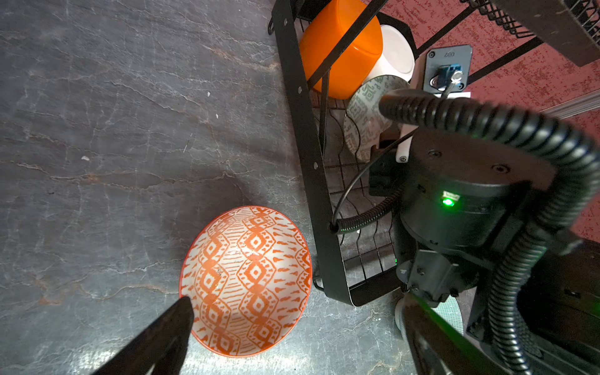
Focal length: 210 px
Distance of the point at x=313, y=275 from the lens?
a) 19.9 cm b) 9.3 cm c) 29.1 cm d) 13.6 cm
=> c)
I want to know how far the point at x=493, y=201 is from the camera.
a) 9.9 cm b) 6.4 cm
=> a)
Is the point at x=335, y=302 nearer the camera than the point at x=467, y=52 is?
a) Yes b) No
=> b)
